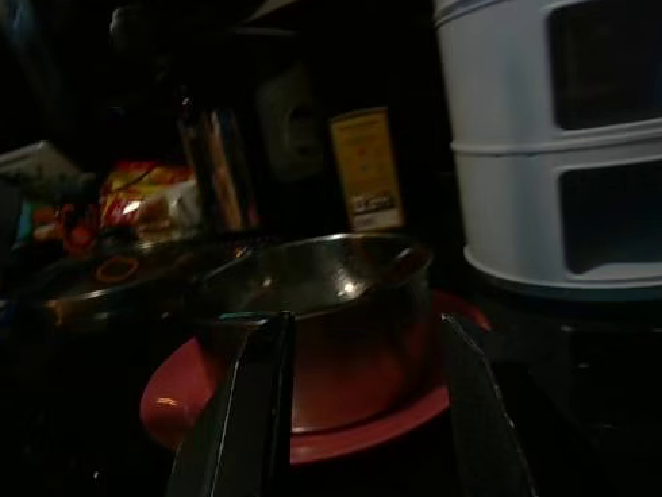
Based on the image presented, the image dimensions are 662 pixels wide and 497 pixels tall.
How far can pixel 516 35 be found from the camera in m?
0.36

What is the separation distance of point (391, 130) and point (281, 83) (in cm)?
14.0

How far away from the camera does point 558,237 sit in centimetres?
38.2

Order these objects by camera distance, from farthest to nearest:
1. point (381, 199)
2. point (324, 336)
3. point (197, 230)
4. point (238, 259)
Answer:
point (197, 230) → point (381, 199) → point (238, 259) → point (324, 336)

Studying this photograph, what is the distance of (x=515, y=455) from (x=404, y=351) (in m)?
0.22

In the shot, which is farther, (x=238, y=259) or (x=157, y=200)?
(x=157, y=200)

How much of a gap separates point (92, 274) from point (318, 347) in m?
0.49

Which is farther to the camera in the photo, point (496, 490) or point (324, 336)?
point (324, 336)

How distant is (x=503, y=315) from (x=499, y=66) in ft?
0.57

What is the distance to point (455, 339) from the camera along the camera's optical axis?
0.10 m

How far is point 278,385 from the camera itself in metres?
0.08

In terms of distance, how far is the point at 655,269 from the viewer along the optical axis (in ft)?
1.23

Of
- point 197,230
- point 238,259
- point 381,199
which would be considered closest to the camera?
point 238,259

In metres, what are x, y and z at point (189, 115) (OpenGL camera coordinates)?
(-0.157, 0.148, -0.599)

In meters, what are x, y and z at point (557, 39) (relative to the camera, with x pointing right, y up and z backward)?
(0.148, 0.137, -0.355)

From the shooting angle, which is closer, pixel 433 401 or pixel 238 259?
pixel 433 401

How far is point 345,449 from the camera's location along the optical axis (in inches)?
9.62

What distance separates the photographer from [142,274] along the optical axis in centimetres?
63.7

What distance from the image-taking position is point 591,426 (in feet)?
0.83

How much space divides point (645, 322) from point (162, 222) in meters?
0.73

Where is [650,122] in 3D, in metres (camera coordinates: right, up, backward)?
(0.202, 0.080, -0.345)

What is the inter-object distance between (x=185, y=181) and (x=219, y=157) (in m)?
0.29

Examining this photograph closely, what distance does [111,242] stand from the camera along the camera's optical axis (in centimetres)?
76.1
